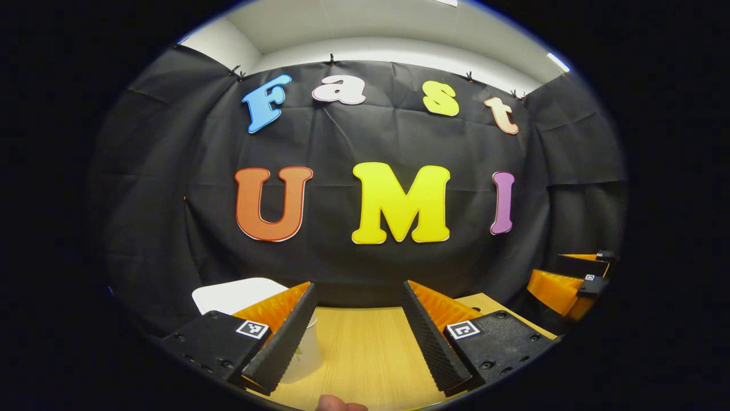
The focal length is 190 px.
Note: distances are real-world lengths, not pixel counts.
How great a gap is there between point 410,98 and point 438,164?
1.182ft

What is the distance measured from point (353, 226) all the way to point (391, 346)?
0.47 metres

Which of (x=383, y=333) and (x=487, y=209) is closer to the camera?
(x=383, y=333)

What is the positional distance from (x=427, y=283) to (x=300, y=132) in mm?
805

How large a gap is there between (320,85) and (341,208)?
2.069 feet

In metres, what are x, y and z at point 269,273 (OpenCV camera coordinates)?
(-0.346, 0.257, 0.569)

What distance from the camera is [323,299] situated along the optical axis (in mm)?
599

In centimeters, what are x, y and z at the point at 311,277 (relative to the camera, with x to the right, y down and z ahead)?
(-18.5, 26.1, 58.0)

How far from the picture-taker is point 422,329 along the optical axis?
3.31 inches

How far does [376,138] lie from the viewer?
610mm

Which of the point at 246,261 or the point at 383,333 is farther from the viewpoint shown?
the point at 246,261

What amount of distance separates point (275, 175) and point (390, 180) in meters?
0.40

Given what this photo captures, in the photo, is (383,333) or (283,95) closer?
(383,333)

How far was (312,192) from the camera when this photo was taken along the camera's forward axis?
1.917ft

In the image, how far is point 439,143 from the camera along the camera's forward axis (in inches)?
24.47

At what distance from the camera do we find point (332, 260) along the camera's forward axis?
1.919 ft

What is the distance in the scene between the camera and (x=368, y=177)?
592mm

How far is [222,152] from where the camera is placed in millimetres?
552

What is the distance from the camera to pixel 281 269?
0.57 m

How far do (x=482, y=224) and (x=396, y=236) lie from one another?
0.35 metres

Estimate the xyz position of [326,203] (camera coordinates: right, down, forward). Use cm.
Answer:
(-12.3, -2.9, 58.6)
